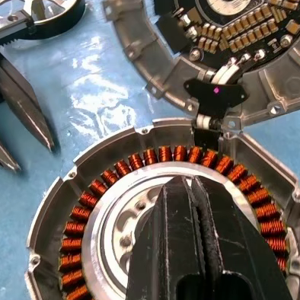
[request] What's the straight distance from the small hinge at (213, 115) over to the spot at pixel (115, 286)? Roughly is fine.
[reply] 7 centimetres
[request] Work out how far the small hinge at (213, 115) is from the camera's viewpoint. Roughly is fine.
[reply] 11 centimetres
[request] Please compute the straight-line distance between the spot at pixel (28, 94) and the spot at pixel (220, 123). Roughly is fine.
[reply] 11 centimetres
